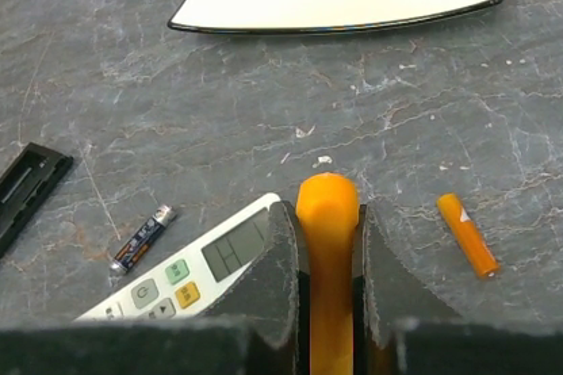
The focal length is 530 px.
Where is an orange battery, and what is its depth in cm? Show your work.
Pixel: (477, 252)
Opposite edges: (443, 195), (491, 275)
Span in pixels = sqrt((491 - 443)**2 + (275 - 195)**2) = 93 px
Physical span ~ 4.3 cm
Distance from the camera = focal length * physical span / span in pixels = 530 * 4.3 / 93 = 24.5 cm
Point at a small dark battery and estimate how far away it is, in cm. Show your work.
Pixel: (152, 228)
Opposite edges: (115, 271), (171, 208)
Span in pixels = sqrt((171 - 115)**2 + (271 - 208)**2) = 84 px
Physical span ~ 4.2 cm
Distance from the camera = focal length * physical span / span in pixels = 530 * 4.2 / 84 = 26.5 cm
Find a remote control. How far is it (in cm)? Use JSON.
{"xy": [183, 284], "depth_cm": 24.4}
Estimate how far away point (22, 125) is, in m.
0.365
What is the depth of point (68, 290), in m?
0.282
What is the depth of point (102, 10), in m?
0.420
